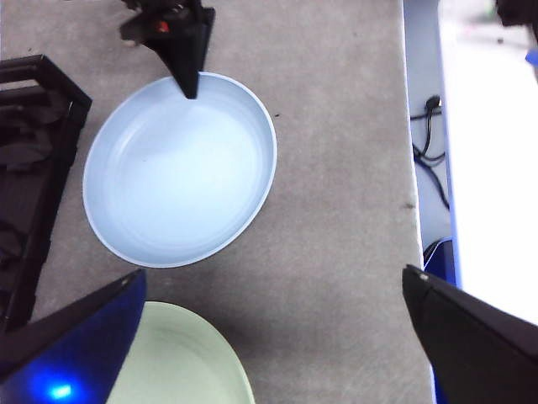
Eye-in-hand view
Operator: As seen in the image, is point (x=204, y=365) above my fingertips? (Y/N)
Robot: N
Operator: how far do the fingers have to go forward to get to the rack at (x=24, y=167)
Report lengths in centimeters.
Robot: 30.2 centimeters
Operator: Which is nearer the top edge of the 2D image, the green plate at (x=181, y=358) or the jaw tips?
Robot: The jaw tips
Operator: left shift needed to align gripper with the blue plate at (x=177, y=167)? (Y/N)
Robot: Y
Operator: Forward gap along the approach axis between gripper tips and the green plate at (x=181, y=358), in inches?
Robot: 5.5 inches
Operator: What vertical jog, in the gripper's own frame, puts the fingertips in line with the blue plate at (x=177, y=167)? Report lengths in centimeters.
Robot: 3.3 centimeters down
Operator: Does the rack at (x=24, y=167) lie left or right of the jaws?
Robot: Left
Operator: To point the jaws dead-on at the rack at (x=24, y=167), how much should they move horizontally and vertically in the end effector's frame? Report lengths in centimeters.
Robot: 28.2 centimeters to the left and 4.3 centimeters down
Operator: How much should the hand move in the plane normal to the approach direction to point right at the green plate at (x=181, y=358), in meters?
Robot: 0.078 meters to the left and 0.161 meters down
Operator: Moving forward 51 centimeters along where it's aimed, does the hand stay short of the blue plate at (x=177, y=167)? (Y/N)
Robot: N
